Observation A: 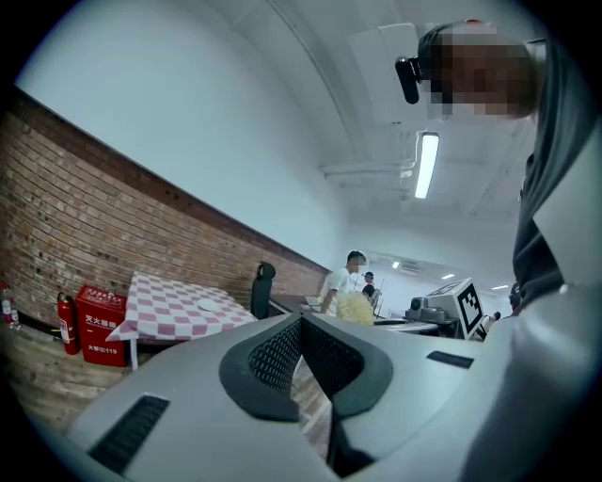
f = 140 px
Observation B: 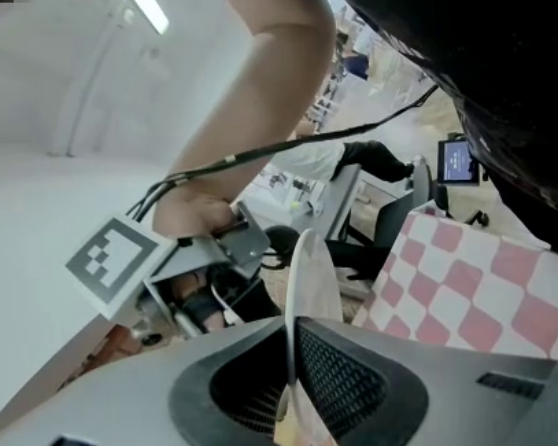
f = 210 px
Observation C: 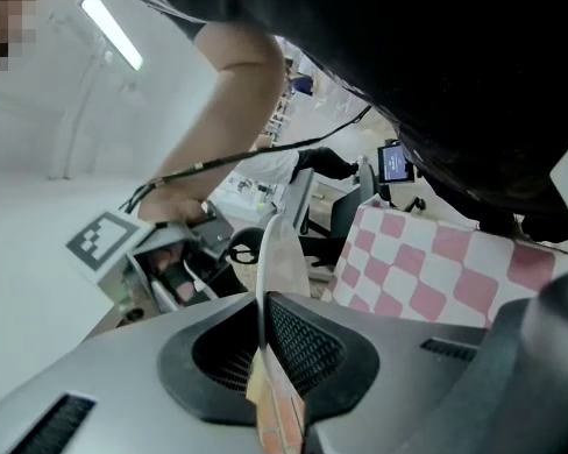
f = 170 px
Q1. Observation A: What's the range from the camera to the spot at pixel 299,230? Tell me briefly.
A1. 1.9 meters or so.

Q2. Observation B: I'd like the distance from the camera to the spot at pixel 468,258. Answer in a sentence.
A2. That's 0.3 meters.

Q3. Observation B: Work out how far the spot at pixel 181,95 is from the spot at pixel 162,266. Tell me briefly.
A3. ~3.4 meters

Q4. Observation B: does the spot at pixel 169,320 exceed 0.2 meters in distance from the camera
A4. nope

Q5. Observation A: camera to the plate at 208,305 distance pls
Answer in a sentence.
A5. The depth is 0.8 meters.

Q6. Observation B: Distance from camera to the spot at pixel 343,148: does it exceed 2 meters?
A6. nope

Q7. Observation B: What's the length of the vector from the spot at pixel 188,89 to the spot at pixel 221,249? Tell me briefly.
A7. Looks like 3.4 meters.

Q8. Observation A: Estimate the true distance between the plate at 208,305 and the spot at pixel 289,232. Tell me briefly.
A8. Around 1.2 meters.

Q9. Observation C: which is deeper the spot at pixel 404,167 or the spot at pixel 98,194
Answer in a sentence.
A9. That would be the spot at pixel 98,194.

